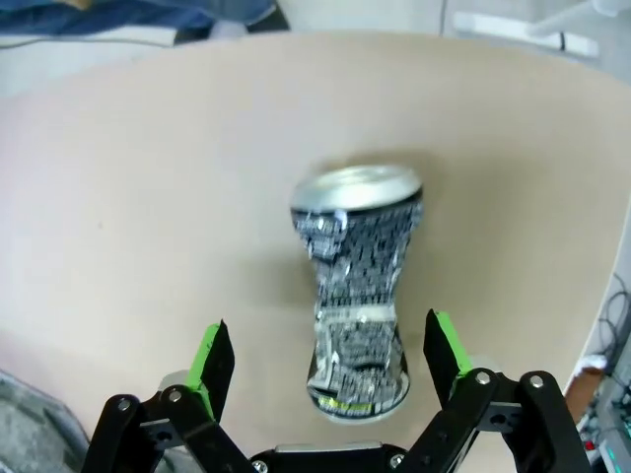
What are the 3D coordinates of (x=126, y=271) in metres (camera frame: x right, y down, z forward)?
(-0.118, 0.018, 0.202)

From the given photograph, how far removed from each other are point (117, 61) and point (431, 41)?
16.0 cm

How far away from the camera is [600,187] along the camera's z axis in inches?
5.25

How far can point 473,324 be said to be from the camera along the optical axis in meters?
0.17

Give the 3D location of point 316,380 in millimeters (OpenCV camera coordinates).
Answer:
(1, 61, 151)

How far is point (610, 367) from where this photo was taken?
3.412 ft

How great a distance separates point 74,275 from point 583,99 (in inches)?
12.69

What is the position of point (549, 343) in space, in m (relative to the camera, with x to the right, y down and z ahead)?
(0.132, 0.057, 0.167)

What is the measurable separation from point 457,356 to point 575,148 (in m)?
0.11

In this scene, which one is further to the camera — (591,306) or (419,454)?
(591,306)

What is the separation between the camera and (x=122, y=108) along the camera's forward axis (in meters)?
0.17

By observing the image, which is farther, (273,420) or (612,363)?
(612,363)

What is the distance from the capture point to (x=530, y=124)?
0.13 meters

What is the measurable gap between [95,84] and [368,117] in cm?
15.4

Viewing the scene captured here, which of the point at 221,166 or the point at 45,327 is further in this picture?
the point at 45,327

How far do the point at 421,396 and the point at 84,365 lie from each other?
26.9cm

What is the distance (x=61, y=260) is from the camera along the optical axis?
214 mm

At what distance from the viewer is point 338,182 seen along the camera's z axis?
0.396 ft

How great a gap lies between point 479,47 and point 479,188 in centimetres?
6.3

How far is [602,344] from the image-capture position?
3.395 feet

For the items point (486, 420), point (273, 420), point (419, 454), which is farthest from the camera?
point (273, 420)

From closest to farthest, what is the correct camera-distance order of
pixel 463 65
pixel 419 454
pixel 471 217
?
pixel 419 454 < pixel 463 65 < pixel 471 217

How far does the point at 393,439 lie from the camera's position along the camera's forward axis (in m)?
0.21
